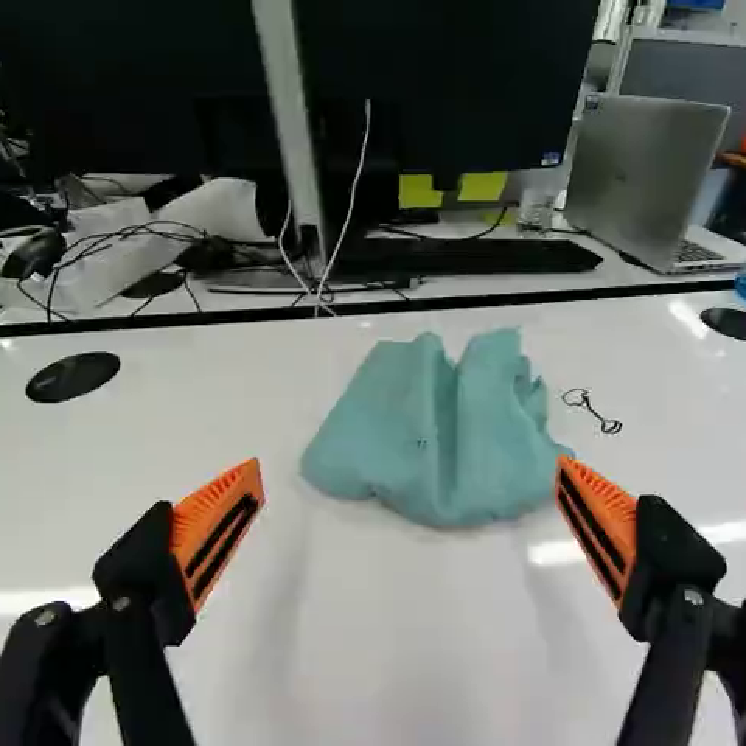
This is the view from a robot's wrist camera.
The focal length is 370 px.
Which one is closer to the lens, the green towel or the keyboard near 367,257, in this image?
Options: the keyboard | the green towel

the green towel

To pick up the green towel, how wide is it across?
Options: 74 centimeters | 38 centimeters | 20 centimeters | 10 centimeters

20 centimeters

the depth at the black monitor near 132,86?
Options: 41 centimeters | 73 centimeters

41 centimeters

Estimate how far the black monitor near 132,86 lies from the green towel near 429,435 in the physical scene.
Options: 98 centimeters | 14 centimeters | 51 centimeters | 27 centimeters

51 centimeters

